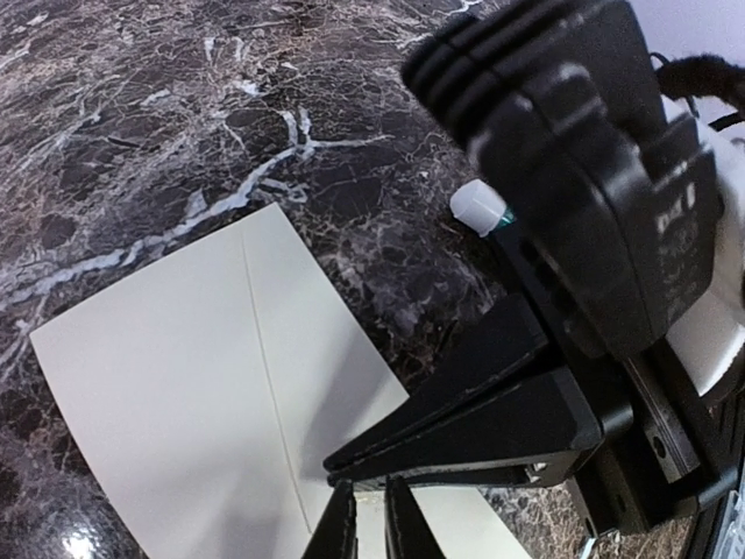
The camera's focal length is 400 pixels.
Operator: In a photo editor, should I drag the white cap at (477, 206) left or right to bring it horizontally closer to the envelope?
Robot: Left
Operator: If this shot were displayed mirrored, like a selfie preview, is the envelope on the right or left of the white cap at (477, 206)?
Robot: Right
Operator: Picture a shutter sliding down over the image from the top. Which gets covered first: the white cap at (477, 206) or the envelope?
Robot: The white cap
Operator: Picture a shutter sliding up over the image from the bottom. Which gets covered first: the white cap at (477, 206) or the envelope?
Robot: The envelope
